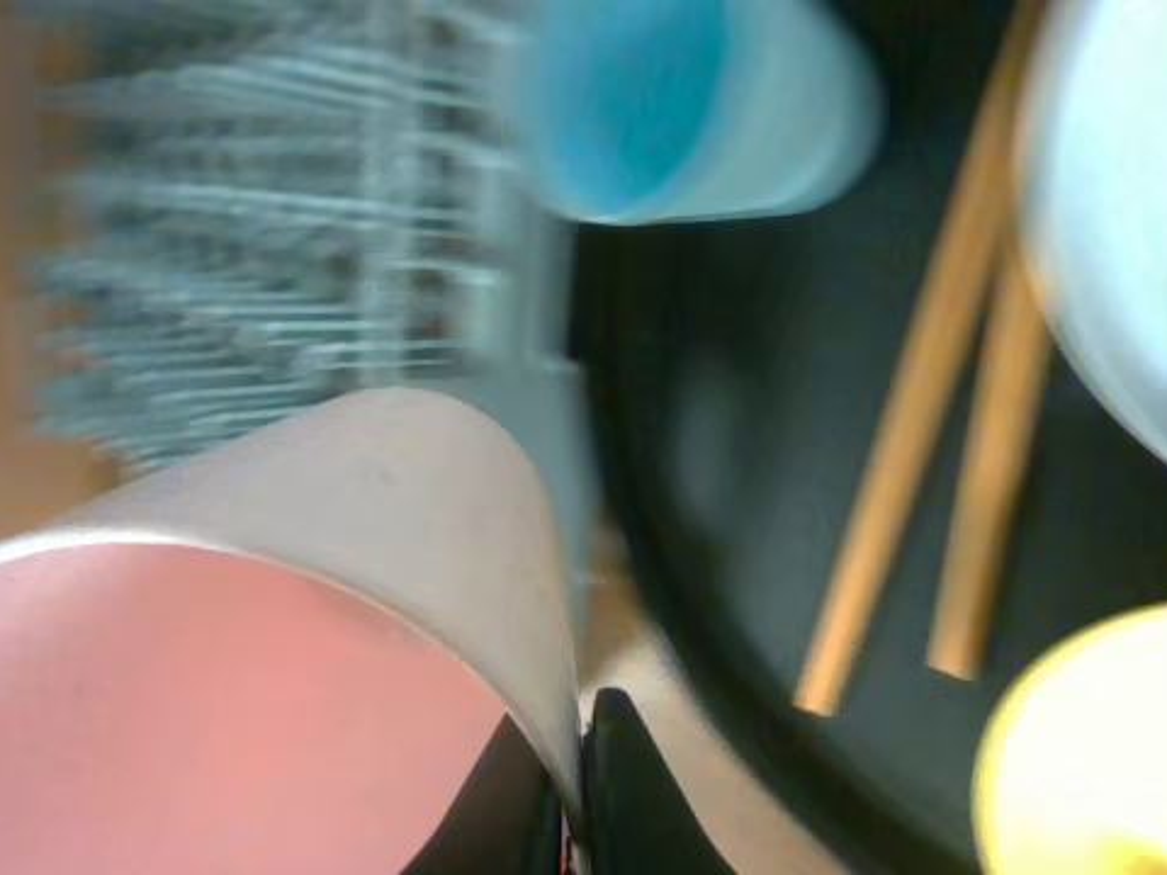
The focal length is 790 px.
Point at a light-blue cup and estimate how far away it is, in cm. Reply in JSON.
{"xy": [694, 113], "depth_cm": 18.3}
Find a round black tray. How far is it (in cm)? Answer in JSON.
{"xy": [742, 314], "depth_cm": 27.3}
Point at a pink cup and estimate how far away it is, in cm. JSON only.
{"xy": [193, 689], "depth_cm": 12.3}
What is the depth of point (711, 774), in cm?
31.2
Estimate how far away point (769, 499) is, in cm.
27.5
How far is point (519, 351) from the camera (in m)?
0.29
